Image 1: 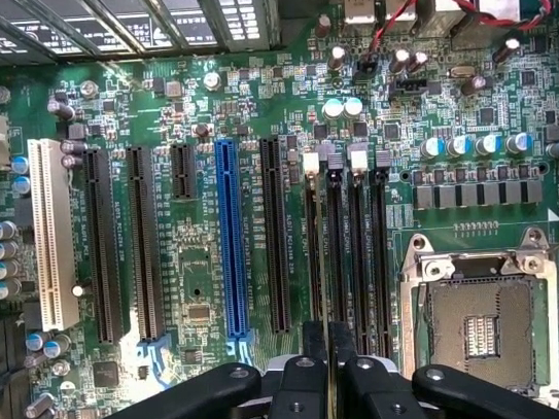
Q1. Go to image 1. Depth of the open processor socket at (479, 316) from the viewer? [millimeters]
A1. 189 mm

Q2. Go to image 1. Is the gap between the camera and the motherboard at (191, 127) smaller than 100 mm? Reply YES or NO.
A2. NO

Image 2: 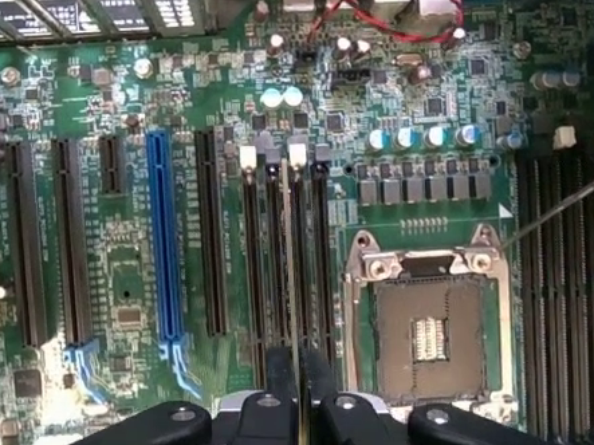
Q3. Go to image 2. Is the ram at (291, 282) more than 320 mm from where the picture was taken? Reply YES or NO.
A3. NO

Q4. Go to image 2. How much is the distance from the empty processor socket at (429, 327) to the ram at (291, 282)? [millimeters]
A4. 68 mm

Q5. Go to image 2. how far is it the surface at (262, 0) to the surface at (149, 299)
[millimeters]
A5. 142 mm

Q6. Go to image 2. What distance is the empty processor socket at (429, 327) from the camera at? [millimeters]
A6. 246 mm

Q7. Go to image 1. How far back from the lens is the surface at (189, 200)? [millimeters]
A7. 193 mm

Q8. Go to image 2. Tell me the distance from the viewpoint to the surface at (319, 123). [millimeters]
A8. 238 mm

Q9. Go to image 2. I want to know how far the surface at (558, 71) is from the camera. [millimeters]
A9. 243 mm

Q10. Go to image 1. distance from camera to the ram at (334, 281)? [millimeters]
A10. 191 mm

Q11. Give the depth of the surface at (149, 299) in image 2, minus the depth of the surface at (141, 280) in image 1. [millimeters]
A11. 46 mm

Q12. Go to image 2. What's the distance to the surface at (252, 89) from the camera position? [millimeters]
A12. 234 mm

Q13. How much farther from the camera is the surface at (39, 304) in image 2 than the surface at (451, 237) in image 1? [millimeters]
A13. 32 mm

